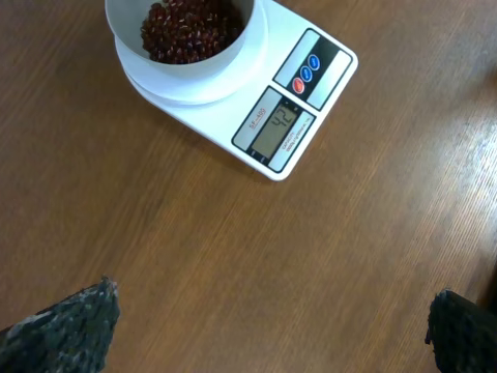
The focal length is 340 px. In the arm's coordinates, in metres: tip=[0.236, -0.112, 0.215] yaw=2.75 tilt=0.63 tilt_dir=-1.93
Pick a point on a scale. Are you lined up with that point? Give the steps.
Scale: pixel (256, 107)
Spot straight below the gripper: (282, 264)
Error right in the picture ≈ -0.026 m
Error up in the picture ≈ 0.147 m
Picture right, in the arm's axes = (cos(yaw), sin(yaw)) = (cos(2.75), sin(2.75)) = (-0.924, 0.382)
Picture up, in the arm's axes = (-sin(yaw), cos(yaw)) = (-0.382, -0.924)
Move = error right · picture right + error up · picture up = -0.026 · (-0.924, 0.382) + 0.147 · (-0.382, -0.924) = (-0.032, -0.146) m
Target = tip + move = (0.236, -0.112) + (-0.032, -0.146) = (0.204, -0.258) m
Length of the move = √((-0.032)² + (-0.146)²) = 0.149 m
Lined up (within 0.02 m)? 0.149 ≥ 0.02, so no
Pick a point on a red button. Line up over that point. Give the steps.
Red button: pixel (297, 83)
Spot straight below the gripper: (282, 264)
Error right in the picture ≈ 0.014 m
Error up in the picture ≈ 0.173 m
Picture right, in the arm's axes = (cos(yaw), sin(yaw)) = (cos(2.75), sin(2.75)) = (-0.924, 0.382)
Picture up, in the arm's axes = (-sin(yaw), cos(yaw)) = (-0.382, -0.924)
Move = error right · picture right + error up · picture up = 0.014 · (-0.924, 0.382) + 0.173 · (-0.382, -0.924) = (-0.079, -0.155) m
Target = tip + move = (0.236, -0.112) + (-0.079, -0.155) = (0.157, -0.267) m
Length of the move = √((-0.079)² + (-0.155)²) = 0.174 m
Already lined up (within 0.02 m)? 0.174 ≥ 0.02, so no
